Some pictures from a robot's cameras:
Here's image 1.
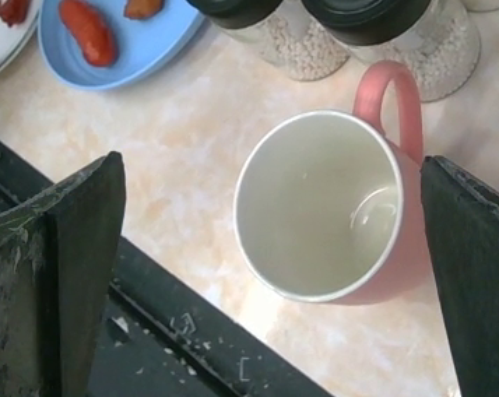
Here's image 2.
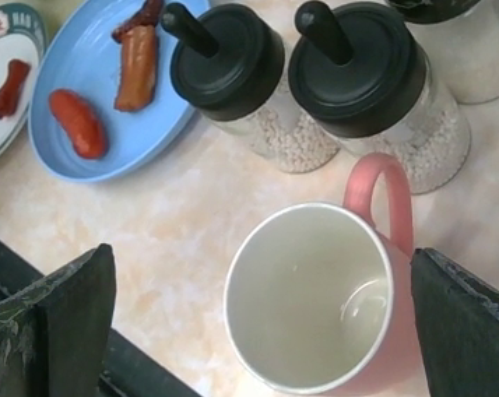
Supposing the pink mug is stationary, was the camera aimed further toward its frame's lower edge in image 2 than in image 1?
no
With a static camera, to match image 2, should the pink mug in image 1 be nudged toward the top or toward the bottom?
toward the bottom
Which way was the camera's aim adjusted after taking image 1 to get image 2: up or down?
up
